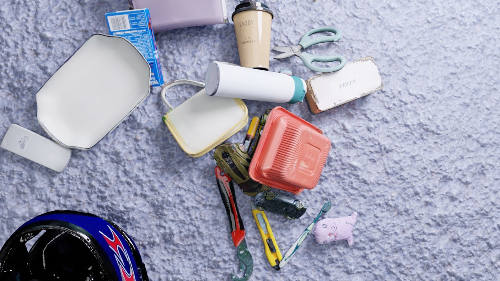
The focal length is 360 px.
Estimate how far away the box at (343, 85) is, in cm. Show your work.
Opposite edges: (305, 99), (378, 71)
Physical size across the view ≈ 18.0 cm
Size in the image = √((378 - 305)² + (99 - 71)²) = 78 px
Depth = focal length · physical size / size in the image = 360 · 18.0 / 78 = 83.1 cm
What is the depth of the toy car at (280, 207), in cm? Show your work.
Opposite edges: (255, 195), (304, 213)
Physical size across the view ≈ 11.6 cm
Size in the image = √((304 - 255)² + (213 - 195)²) = 52 px
Depth = focal length · physical size / size in the image = 360 · 11.6 / 52 = 80.3 cm
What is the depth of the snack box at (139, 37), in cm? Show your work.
Opposite edges: (137, 9), (153, 86)
Physical size across the view ≈ 16.5 cm
Size in the image = √((153 - 137)² + (86 - 9)²) = 79 px
Depth = focal length · physical size / size in the image = 360 · 16.5 / 79 = 75.2 cm
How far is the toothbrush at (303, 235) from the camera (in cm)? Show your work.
Opposite edges: (330, 202), (279, 267)
Physical size across the view ≈ 19.0 cm
Size in the image = √((330 - 279)² + (267 - 202)²) = 83 px
Depth = focal length · physical size / size in the image = 360 · 19.0 / 83 = 82.4 cm
